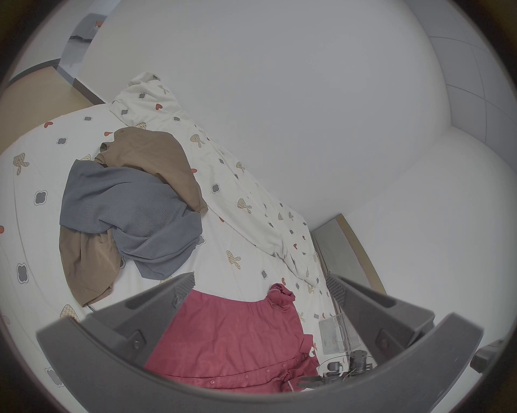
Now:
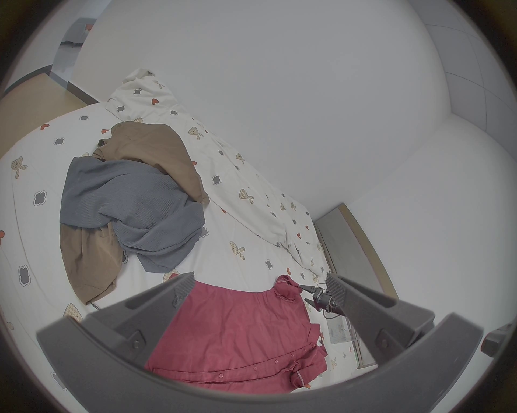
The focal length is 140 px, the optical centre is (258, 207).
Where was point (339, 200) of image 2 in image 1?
[337, 211]
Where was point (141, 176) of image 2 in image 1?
[142, 185]
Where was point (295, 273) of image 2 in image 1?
[290, 283]
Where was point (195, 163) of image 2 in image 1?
[194, 170]
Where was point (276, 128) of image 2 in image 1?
[277, 138]
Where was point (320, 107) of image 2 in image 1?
[321, 119]
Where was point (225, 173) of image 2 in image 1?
[224, 181]
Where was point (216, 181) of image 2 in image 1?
[215, 190]
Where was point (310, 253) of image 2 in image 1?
[306, 264]
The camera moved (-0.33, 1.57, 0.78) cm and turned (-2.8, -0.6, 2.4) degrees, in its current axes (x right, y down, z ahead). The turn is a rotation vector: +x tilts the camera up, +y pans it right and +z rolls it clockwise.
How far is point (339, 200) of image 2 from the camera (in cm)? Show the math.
In image 1: (337, 211)
Lens distortion: too large to triangulate
Estimated depth ≈ 134.6 cm
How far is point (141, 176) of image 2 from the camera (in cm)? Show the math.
In image 1: (142, 185)
Lens distortion: too large to triangulate
Estimated depth ≈ 22.9 cm
